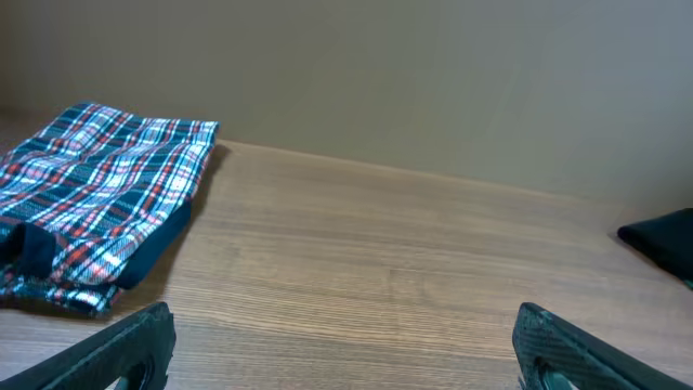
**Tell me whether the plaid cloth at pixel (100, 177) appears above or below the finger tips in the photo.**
Above.

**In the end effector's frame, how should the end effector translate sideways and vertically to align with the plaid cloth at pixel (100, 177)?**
Left by 28.3 centimeters, down by 8.5 centimeters.

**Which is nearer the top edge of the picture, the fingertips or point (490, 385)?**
The fingertips.

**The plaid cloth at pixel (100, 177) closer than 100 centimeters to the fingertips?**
Yes.

